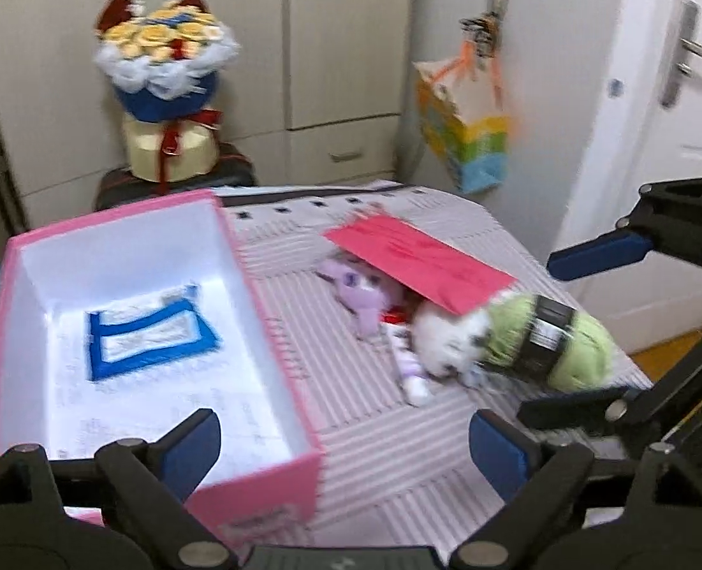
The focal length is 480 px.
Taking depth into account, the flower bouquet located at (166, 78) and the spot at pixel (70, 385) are 54.7cm apart.
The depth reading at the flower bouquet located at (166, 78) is 69.9cm.
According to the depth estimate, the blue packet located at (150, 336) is 40.2cm from the camera.
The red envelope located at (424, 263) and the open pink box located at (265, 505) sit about 25.7cm from each other.
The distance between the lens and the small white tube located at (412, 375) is 40.7cm.
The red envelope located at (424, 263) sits 43.1cm from the camera.
